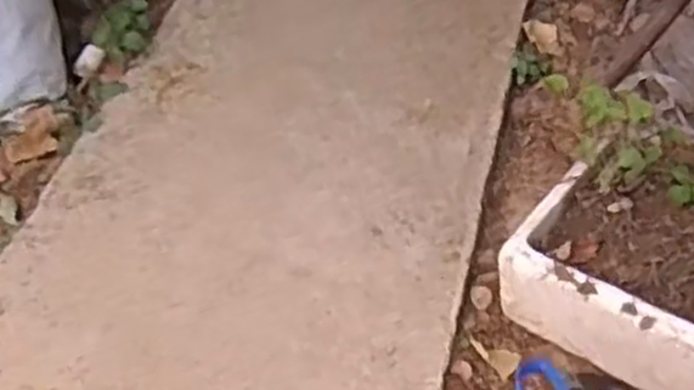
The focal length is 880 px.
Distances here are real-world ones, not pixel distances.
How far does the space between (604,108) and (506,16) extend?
44.0 centimetres

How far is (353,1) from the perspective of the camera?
53.20 inches

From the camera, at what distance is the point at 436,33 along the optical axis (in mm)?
1262

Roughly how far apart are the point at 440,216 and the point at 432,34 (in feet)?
1.14

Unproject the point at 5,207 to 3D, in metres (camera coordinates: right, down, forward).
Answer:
(-0.415, 0.015, 1.126)

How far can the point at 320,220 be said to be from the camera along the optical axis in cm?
105.4

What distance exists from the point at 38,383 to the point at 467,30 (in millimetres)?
719

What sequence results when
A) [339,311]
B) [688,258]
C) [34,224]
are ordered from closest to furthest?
[688,258] → [339,311] → [34,224]

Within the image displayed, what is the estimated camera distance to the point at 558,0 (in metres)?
1.33

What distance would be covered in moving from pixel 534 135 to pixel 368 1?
365 mm

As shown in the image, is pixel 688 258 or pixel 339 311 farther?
pixel 339 311

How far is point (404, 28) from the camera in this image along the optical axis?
1.29m

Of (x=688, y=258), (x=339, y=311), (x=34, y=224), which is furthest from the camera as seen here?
(x=34, y=224)

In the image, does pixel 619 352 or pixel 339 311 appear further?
pixel 339 311

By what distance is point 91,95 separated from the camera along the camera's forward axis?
1.26m

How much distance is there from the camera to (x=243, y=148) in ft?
3.79

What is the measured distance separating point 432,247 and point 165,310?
0.991 ft

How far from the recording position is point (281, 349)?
0.94 m

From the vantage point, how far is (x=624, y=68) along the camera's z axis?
3.473ft

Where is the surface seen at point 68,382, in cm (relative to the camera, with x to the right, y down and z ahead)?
(-28.6, 19.4, 94.3)

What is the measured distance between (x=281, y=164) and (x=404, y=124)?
167mm

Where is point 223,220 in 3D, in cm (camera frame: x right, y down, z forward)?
(-14.5, 3.1, 107.1)
